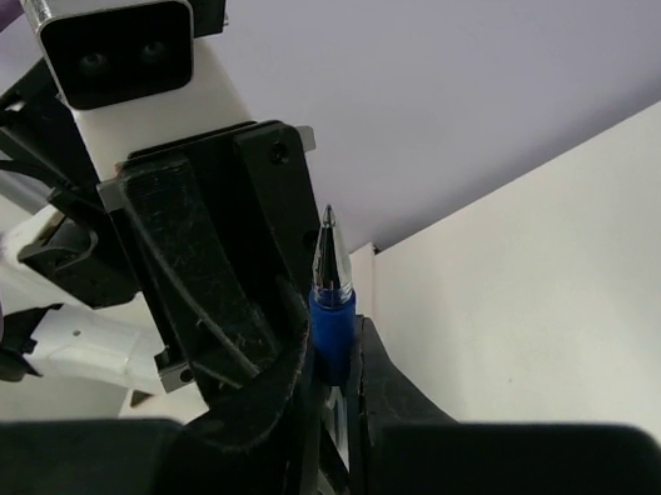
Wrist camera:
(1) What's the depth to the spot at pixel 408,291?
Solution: 60.2 centimeters
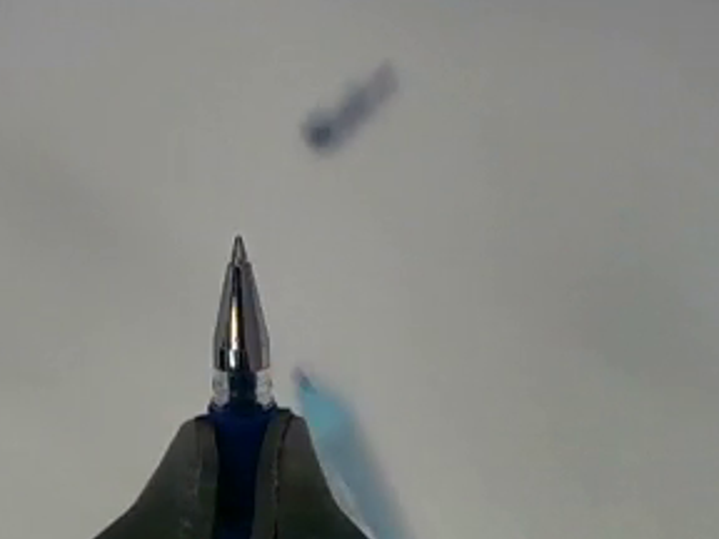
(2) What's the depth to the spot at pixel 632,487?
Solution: 35.0 centimeters
